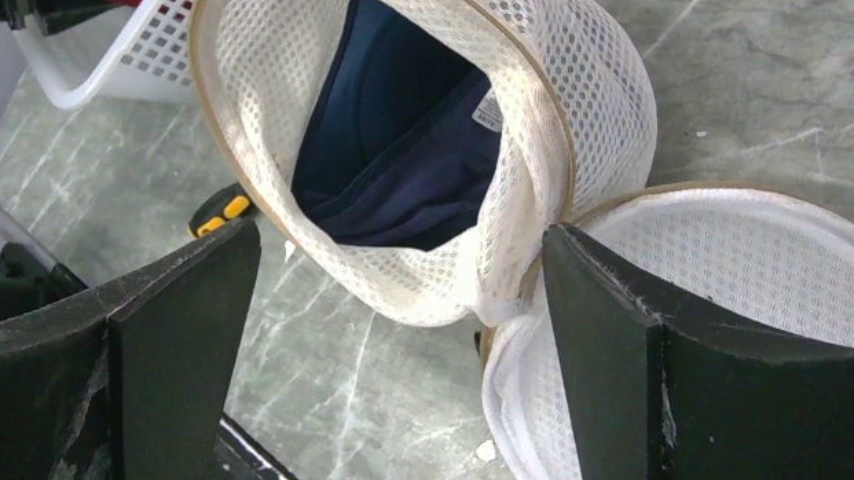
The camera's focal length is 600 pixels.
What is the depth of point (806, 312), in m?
0.222
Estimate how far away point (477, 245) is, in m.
0.211
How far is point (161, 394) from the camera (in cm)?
9.4
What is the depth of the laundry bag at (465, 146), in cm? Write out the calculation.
True span ≈ 20.1 cm
Edges: (204, 106), (646, 174)
Apparent span = √((646 - 204)² + (174 - 106)²) = 447 px
Distance from the camera = focal length × true span / apparent span = 600 × 20.1 / 447 = 27.0 cm
